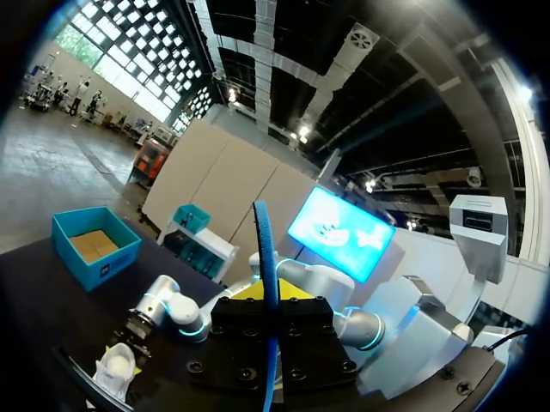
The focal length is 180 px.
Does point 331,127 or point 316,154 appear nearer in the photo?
point 331,127

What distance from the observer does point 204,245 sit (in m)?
1.68

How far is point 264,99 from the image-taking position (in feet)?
18.41

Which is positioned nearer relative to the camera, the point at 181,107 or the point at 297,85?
the point at 297,85

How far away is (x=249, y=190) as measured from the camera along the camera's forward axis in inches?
88.13

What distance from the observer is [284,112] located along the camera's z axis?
6117mm

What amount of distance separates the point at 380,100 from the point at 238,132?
5.71 metres

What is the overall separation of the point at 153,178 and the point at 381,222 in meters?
4.44

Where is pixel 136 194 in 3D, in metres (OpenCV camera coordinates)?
(-2.876, -0.337, 3.014)

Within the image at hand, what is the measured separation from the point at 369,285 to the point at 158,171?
473.9 cm

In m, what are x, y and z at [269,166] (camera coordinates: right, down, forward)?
(-0.049, -0.556, 2.231)

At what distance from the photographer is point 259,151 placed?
2.25 meters

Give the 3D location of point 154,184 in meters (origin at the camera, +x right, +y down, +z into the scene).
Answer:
(-1.858, -0.411, 2.380)

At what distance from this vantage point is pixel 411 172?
4.35 metres

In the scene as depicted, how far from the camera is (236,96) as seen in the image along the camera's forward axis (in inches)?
260.04

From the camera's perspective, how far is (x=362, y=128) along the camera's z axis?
4.43 m

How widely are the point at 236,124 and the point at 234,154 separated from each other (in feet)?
19.05

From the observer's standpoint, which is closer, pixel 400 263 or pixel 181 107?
pixel 400 263

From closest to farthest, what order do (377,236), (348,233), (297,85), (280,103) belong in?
(377,236), (348,233), (297,85), (280,103)

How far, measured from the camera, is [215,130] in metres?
2.33

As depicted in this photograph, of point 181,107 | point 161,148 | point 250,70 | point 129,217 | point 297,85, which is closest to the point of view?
point 129,217

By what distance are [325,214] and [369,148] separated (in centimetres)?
439.1

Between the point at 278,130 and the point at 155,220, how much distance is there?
5930mm
